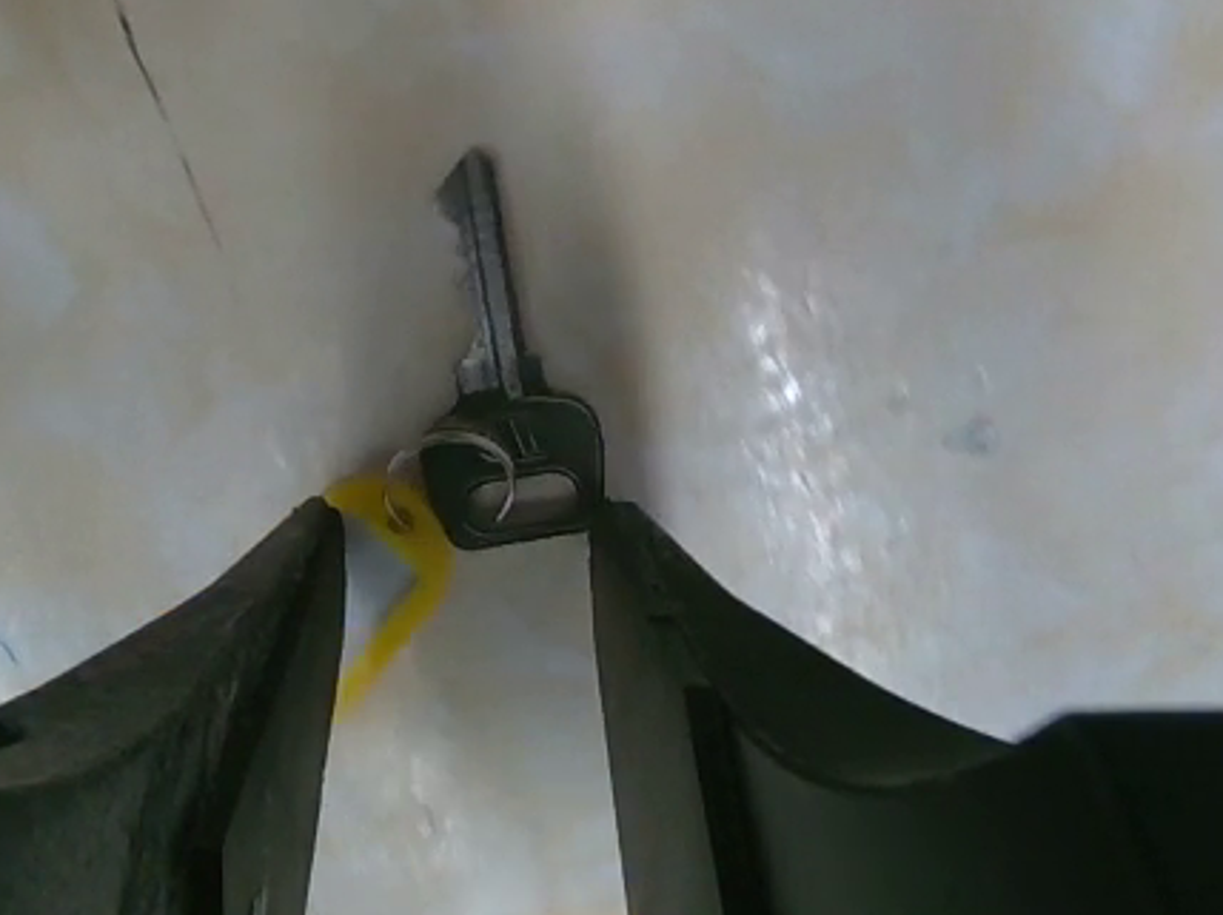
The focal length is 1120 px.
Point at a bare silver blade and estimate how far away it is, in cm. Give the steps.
Pixel: (491, 366)
Endpoints: (467, 156), (493, 388)
Apparent size = sqrt((493 - 467)^2 + (388 - 156)^2) = 233 px
Actual size ≈ 3.1 cm
Distance from the camera = focal length * actual size / apparent size = 1120 * 3.1 / 233 = 14.9 cm
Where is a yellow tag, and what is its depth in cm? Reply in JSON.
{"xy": [423, 545], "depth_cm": 15.4}
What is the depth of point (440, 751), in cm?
15.9
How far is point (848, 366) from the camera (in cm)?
15.0
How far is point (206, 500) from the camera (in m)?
0.15
